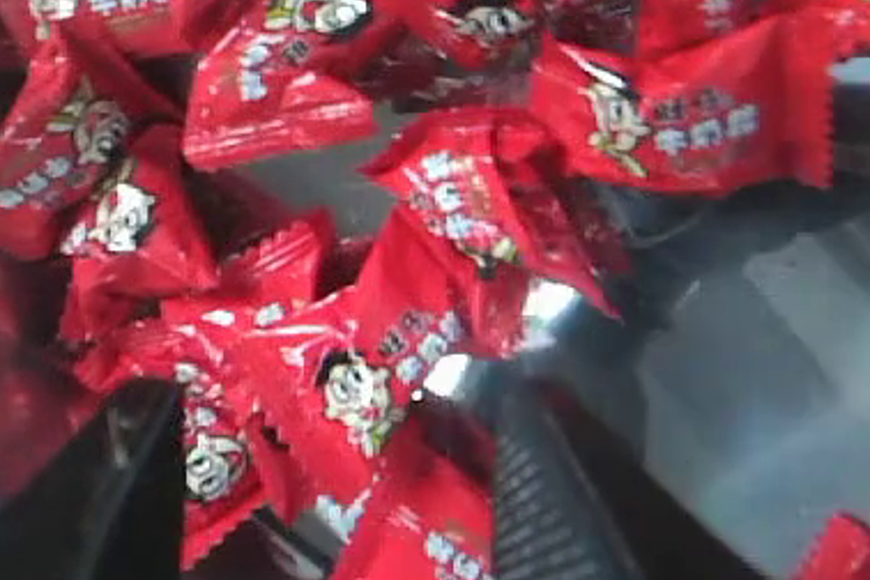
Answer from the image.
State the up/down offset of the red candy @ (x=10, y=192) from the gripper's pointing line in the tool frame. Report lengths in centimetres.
up: 0.6
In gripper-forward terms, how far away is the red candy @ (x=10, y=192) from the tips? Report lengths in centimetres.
6.0
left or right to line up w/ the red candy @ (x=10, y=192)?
left
